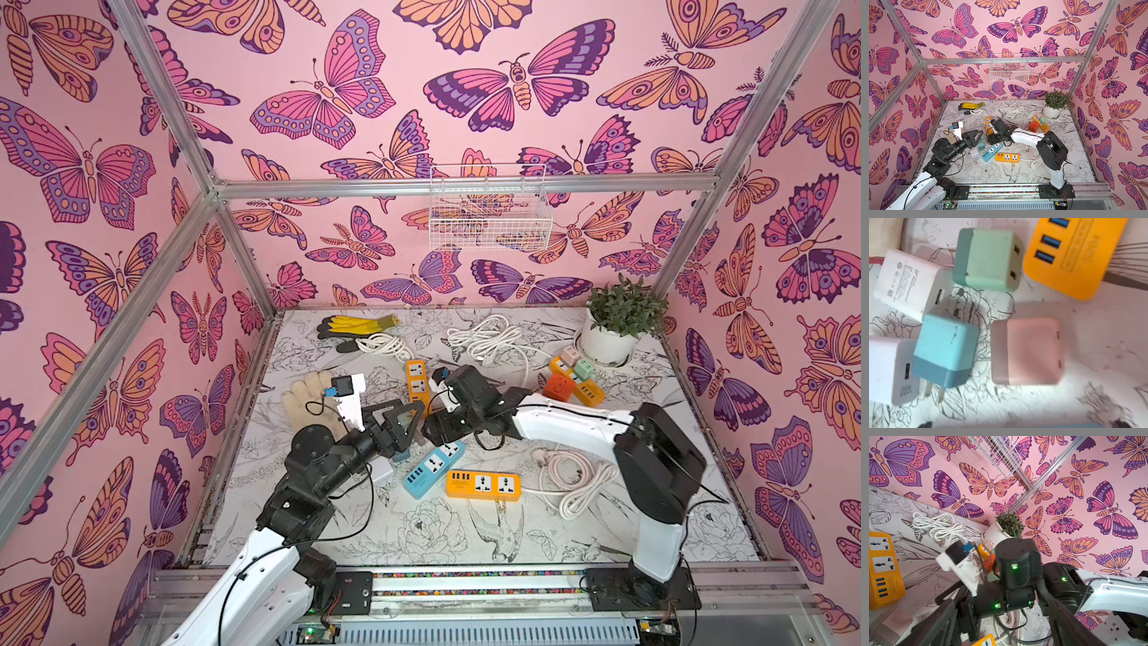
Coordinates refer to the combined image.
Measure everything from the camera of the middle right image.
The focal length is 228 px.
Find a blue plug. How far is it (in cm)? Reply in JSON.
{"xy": [944, 350], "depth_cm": 17.0}
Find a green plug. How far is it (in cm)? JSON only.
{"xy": [989, 258], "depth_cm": 16.5}
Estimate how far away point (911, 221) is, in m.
0.229
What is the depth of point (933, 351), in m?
0.173
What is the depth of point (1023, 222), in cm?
18.8
